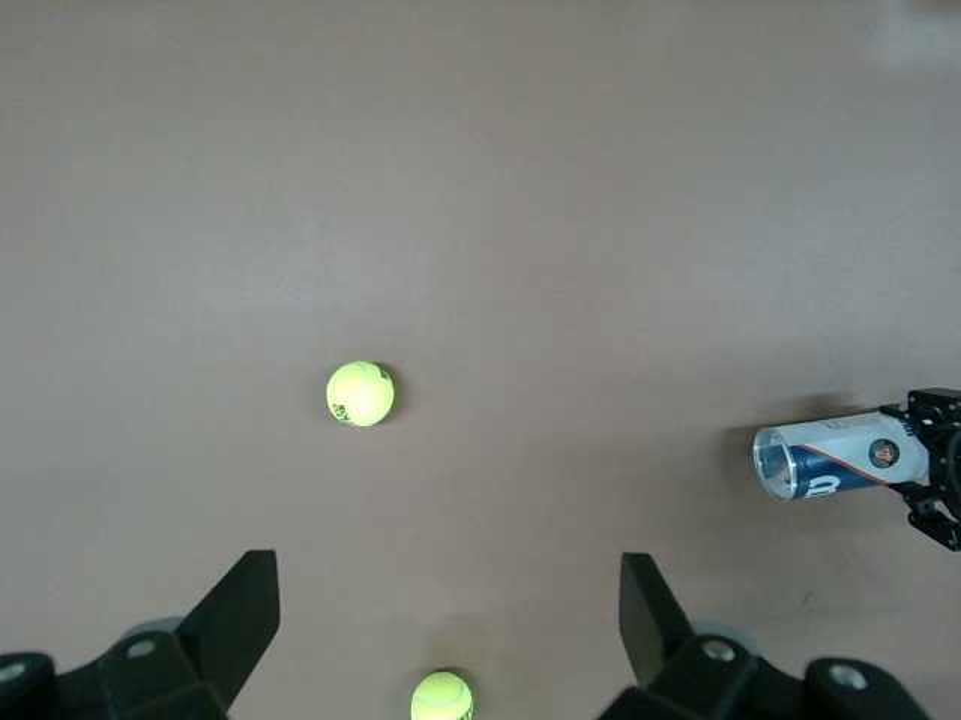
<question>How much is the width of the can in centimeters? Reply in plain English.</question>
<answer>Just about 6.8 cm.</answer>
